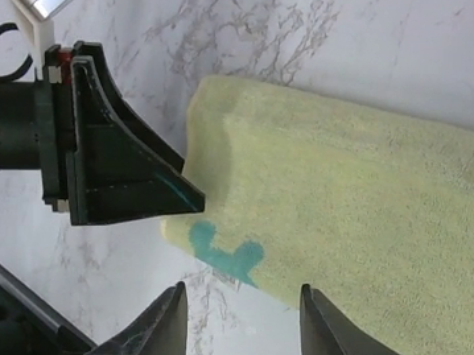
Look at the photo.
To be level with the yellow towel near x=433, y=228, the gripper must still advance 9 cm.
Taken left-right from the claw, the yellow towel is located 10 cm right.
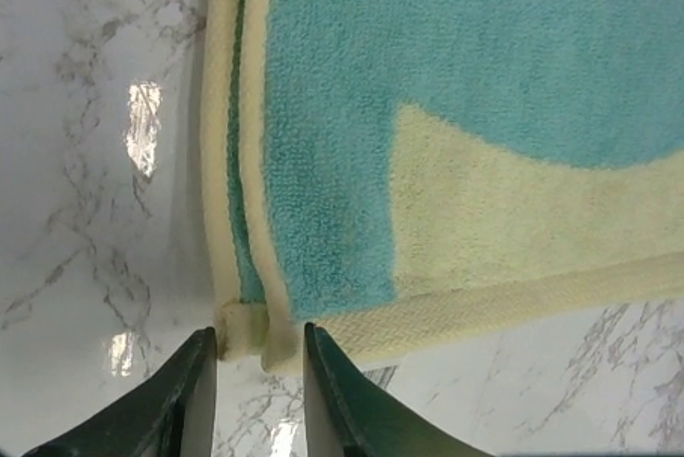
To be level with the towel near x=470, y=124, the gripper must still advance 6 cm.
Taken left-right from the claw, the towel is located 6 cm right.
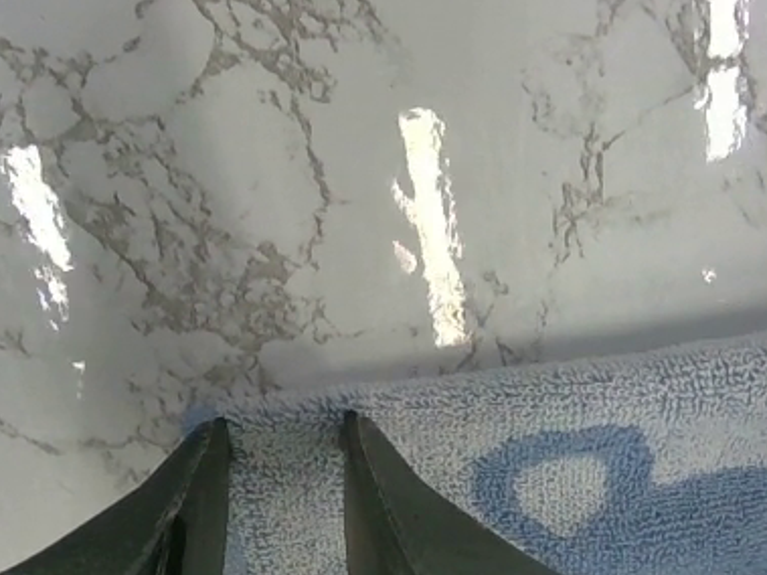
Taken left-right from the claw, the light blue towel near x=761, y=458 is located 10 cm right.
